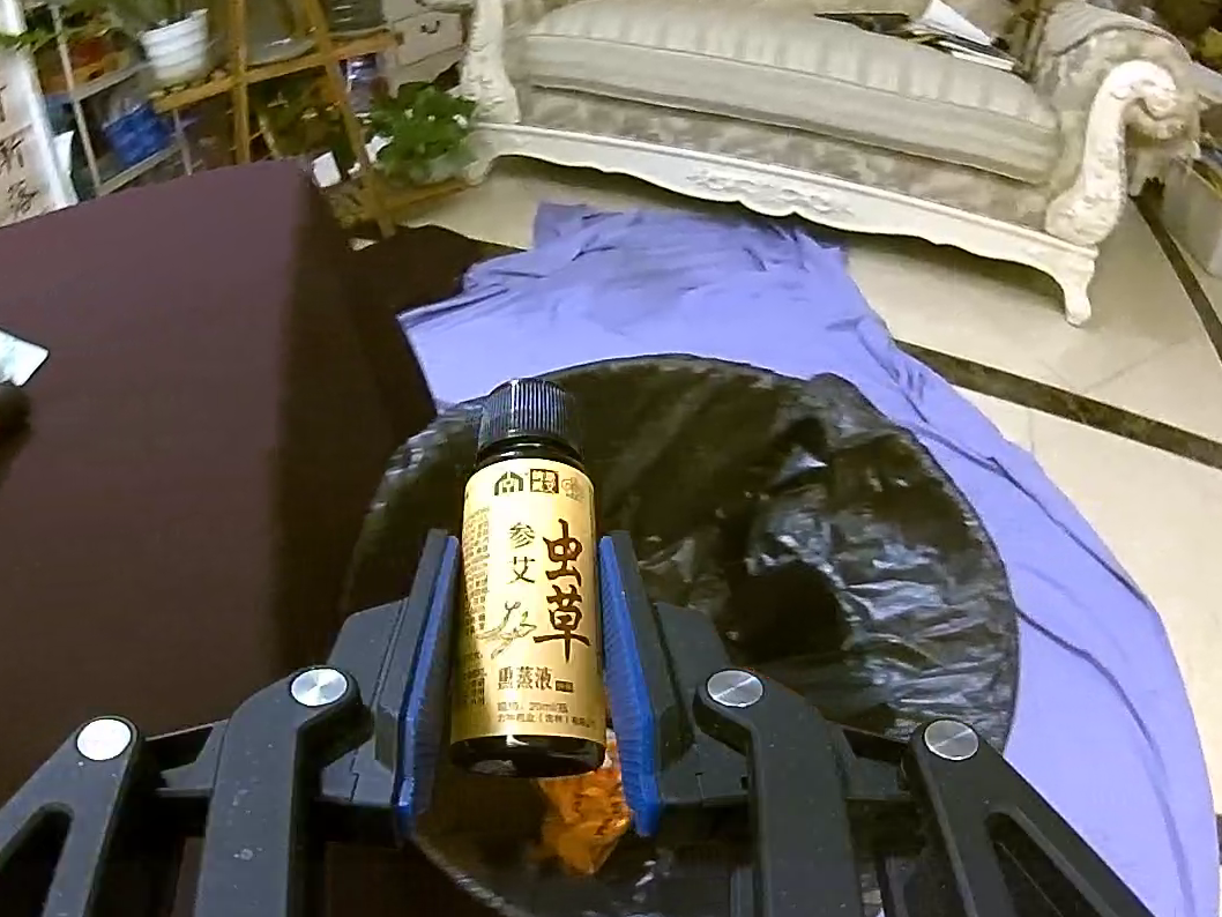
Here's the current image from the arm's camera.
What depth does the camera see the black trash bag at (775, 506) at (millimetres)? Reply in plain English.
From the viewpoint of this photo, the black trash bag at (775, 506) is 341 mm away.
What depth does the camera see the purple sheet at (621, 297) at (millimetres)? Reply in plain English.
From the viewpoint of this photo, the purple sheet at (621, 297) is 1406 mm away.
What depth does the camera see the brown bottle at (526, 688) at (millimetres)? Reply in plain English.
From the viewpoint of this photo, the brown bottle at (526, 688) is 96 mm away.
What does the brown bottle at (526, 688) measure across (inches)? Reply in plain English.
Measured across, the brown bottle at (526, 688) comes to 0.8 in.
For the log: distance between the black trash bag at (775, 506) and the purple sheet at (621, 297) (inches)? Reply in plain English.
The actual distance between the black trash bag at (775, 506) and the purple sheet at (621, 297) is close to 43.0 in.
